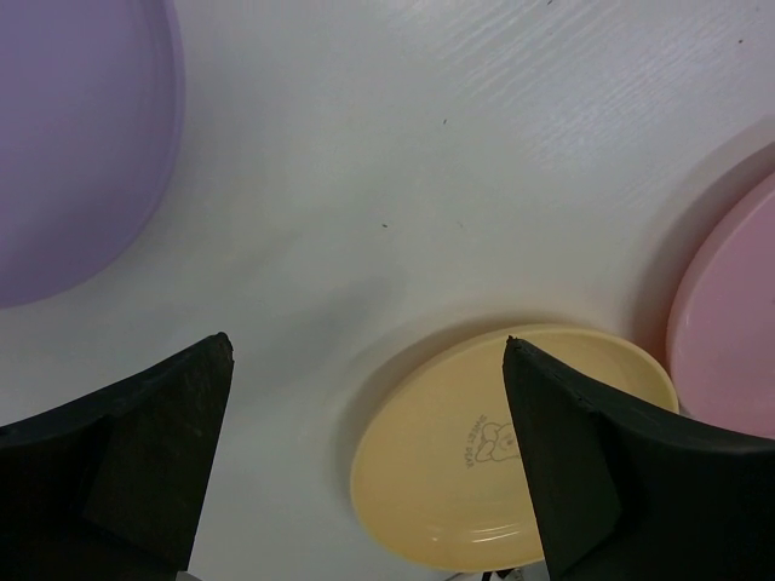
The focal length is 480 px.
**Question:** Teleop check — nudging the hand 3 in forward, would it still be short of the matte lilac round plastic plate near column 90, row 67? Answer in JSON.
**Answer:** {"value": true}

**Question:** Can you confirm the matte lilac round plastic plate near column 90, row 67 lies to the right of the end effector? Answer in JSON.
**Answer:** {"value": false}

